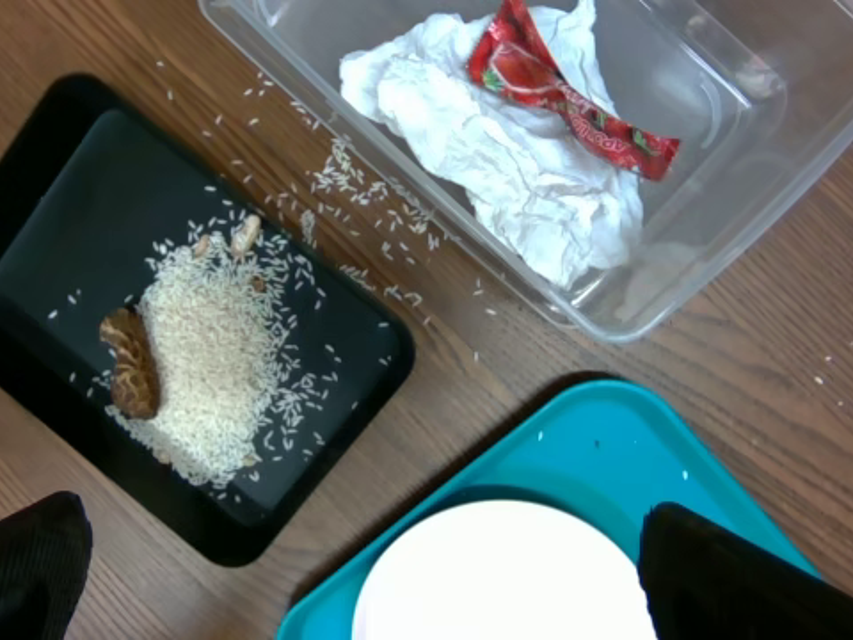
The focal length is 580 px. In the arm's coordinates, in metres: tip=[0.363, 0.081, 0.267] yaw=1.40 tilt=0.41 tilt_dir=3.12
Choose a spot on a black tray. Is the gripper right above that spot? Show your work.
Black tray: pixel (95, 192)
Going straight down, the gripper lands at: (395, 356)
Offset right in the picture: about -0.197 m
Offset up in the picture: about 0.103 m
Picture right, in the arm's axes = (cos(yaw), sin(yaw)) = (cos(1.40), sin(1.40)) = (0.170, 0.985)
Picture up, in the arm's axes = (-sin(yaw), cos(yaw)) = (-0.985, 0.170)
Move = offset right * picture right + offset up * picture up = -0.197 * (0.170, 0.985) + 0.103 * (-0.985, 0.170) = (-0.135, -0.177) m
New position = tip + move = (0.363, 0.081) + (-0.135, -0.177) = (0.228, -0.096) m
Length of the move = sqrt((-0.135)^2 + (-0.177)^2) = 0.223 m
Lined up (within 0.02 m)? 0.223 >= 0.02, so no
